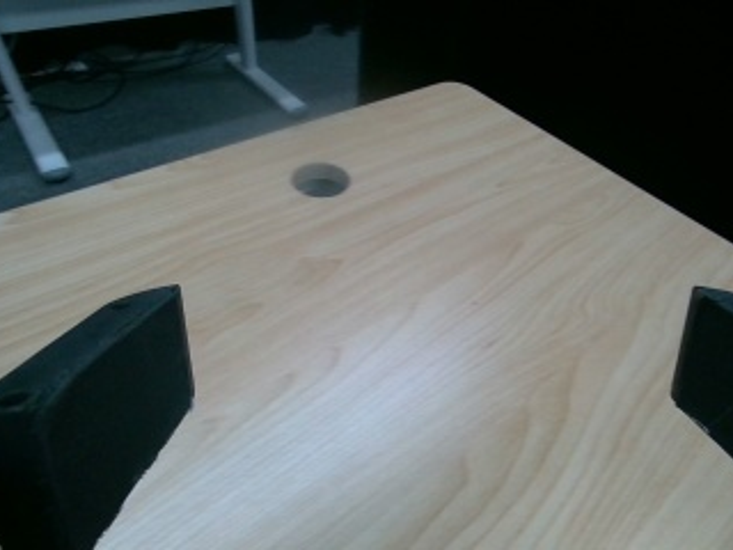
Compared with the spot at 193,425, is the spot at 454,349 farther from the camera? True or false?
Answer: True
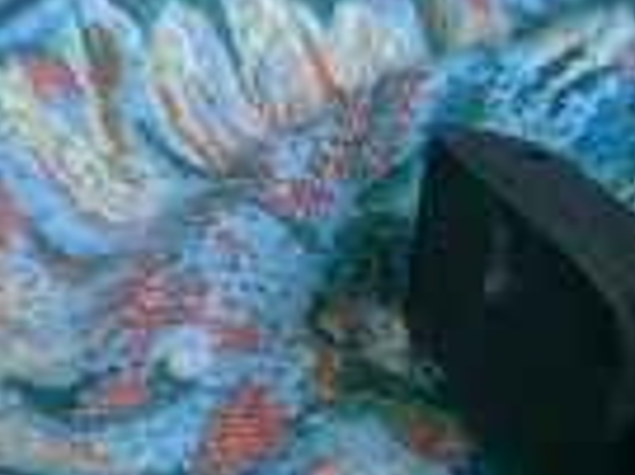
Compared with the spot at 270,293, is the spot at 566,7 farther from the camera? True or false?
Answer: True
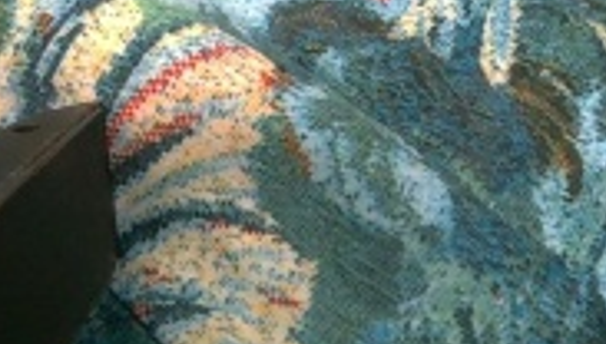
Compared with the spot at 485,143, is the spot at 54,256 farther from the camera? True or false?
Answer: False
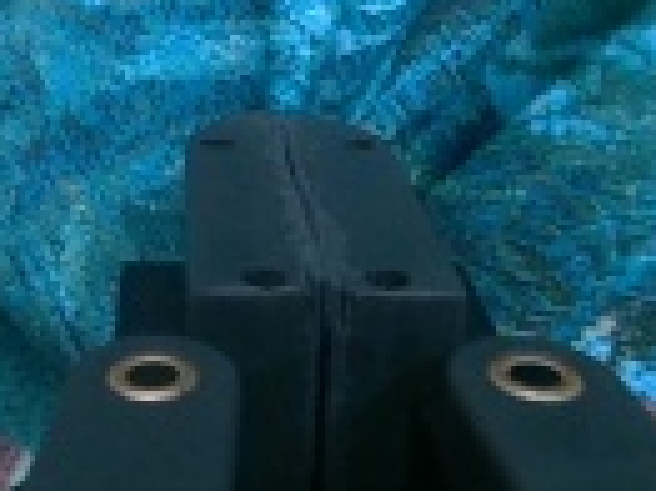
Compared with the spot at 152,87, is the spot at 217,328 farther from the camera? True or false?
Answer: False
